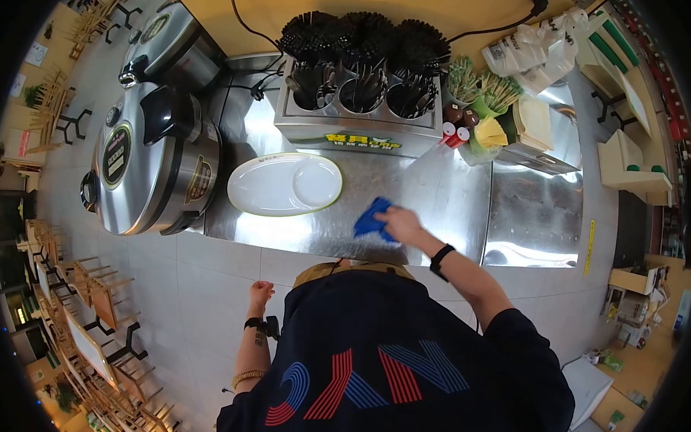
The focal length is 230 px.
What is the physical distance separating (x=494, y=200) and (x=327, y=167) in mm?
592

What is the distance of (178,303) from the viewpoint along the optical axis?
1.538 m

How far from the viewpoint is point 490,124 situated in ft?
2.053

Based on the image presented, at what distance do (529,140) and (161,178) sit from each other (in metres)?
1.091

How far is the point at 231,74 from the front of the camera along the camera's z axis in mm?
715

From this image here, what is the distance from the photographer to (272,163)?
680mm

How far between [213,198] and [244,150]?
0.218m

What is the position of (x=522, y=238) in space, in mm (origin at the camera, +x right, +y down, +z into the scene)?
(690, 87, 718)

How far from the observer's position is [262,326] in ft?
1.851

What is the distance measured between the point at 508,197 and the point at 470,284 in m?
0.511

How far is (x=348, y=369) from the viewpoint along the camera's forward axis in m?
0.226

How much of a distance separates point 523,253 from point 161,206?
8.849 ft

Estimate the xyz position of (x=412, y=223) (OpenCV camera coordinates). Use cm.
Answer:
(17.4, 1.8, 59.2)

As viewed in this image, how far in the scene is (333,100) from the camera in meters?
0.496

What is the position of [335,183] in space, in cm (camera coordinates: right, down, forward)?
(-2.9, -9.3, 66.0)

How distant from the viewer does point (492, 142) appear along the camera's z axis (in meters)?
0.640

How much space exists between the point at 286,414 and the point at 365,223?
575mm

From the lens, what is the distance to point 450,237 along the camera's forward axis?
2.341 ft
